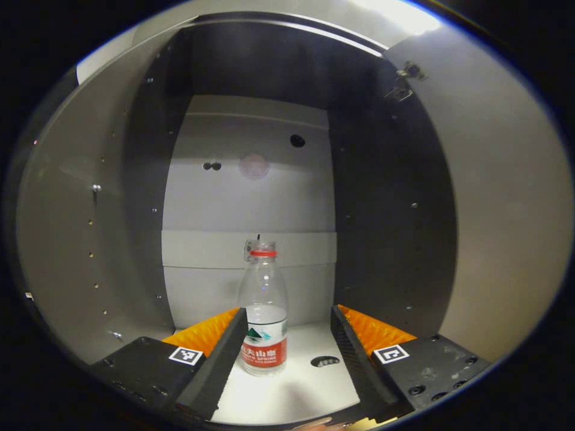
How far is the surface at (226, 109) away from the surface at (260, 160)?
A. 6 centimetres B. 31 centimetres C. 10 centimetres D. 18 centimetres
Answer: D
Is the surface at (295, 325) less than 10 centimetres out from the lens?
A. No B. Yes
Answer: A
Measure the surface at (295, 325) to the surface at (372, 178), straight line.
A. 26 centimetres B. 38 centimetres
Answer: B
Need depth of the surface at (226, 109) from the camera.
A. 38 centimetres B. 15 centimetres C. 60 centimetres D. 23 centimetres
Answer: A
